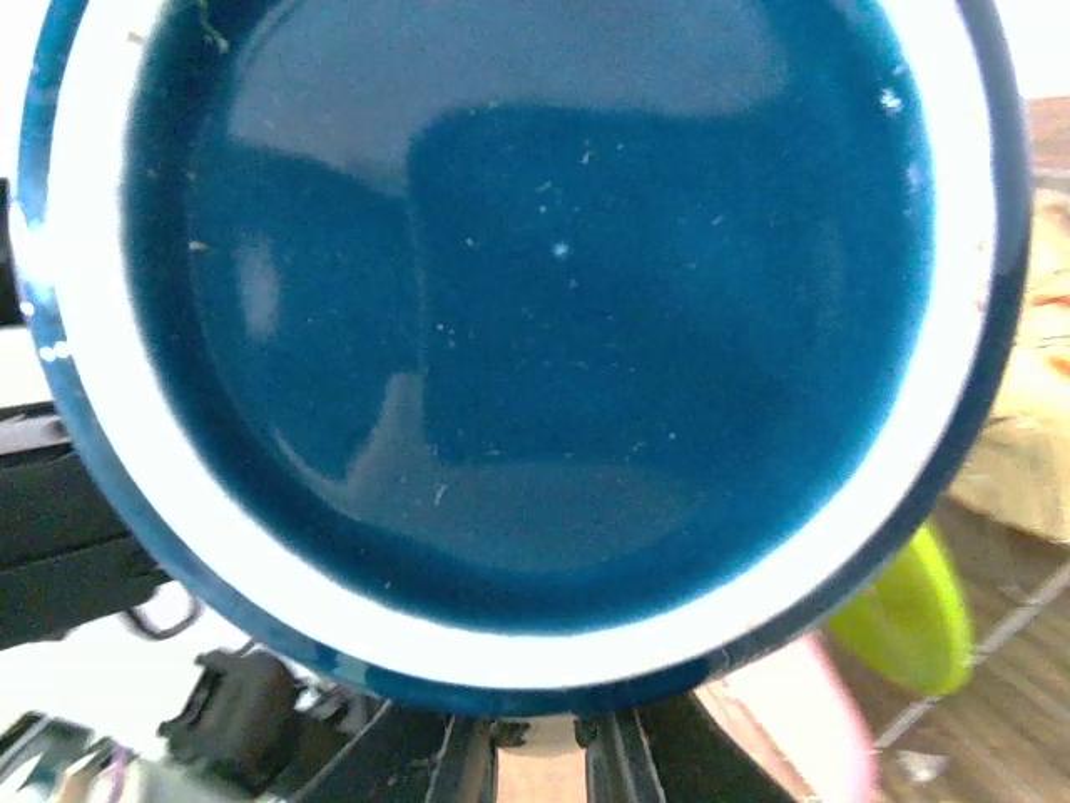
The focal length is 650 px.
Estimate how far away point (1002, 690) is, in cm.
28.3
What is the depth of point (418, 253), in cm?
6.2
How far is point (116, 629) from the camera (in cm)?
44.6
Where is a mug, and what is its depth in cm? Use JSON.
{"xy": [525, 352], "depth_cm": 6.3}
